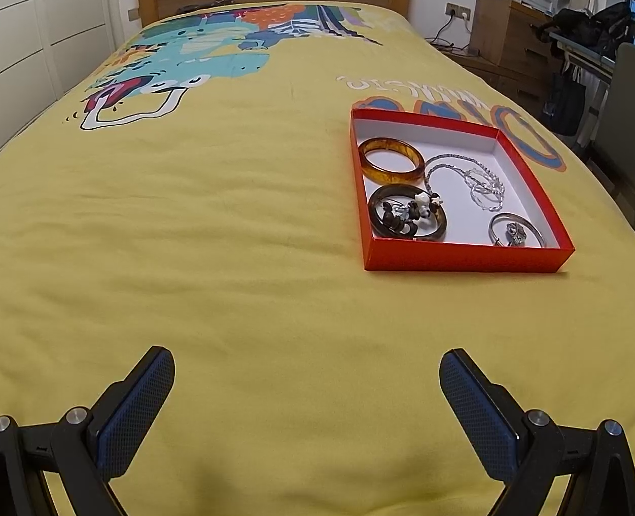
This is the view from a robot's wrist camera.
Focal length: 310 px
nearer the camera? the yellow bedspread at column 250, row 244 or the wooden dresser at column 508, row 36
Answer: the yellow bedspread
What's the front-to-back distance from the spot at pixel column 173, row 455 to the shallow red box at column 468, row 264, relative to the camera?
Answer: 3.5 inches
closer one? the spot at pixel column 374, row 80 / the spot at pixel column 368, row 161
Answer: the spot at pixel column 368, row 161
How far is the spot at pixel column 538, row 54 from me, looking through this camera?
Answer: 44.5 inches
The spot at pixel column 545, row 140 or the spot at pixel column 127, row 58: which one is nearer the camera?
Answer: the spot at pixel column 545, row 140
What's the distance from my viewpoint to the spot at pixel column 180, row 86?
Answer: 19.9 inches
